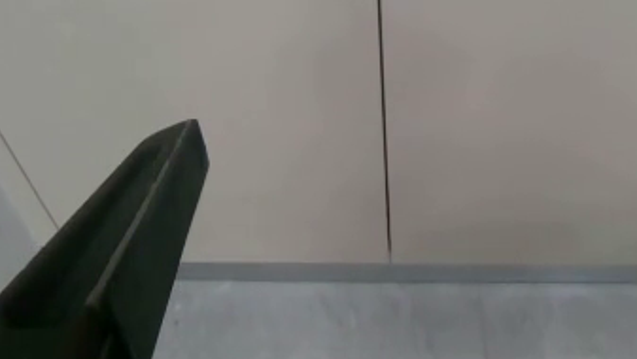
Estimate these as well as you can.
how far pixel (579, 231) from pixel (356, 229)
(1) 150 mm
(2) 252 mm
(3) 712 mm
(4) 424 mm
2

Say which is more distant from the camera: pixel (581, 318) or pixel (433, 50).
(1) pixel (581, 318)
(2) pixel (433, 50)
1

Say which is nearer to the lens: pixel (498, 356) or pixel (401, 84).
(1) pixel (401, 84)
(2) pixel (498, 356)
1

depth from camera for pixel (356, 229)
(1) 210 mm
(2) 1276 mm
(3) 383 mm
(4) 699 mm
4

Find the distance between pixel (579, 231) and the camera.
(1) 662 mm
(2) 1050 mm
1

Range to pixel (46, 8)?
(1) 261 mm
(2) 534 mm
2

